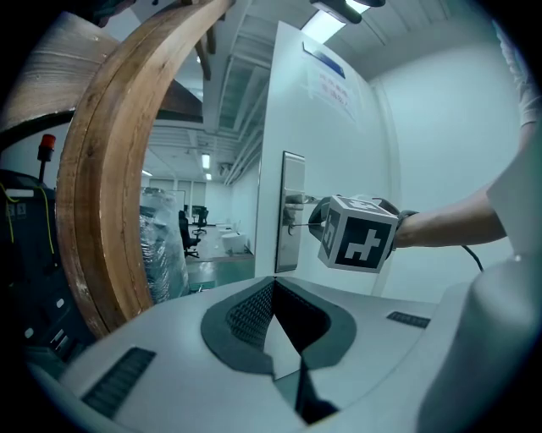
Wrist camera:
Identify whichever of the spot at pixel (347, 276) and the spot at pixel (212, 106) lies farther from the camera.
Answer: spot at pixel (212, 106)
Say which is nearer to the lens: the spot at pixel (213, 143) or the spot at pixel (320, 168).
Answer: spot at pixel (320, 168)
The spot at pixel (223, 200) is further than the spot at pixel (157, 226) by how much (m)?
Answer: 3.11
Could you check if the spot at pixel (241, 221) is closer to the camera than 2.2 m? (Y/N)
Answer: N.
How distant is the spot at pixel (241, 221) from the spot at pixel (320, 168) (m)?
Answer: 3.16
